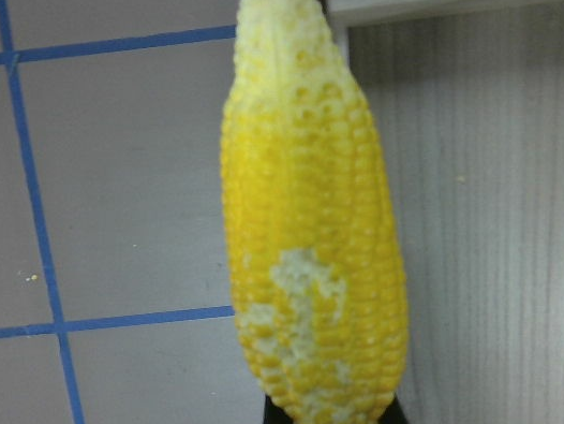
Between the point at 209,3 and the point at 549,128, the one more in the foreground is the point at 549,128.
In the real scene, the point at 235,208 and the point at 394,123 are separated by 26.5 centimetres, point to point.
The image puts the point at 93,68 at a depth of 42.3 centimetres.
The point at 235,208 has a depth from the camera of 12.3 centimetres.
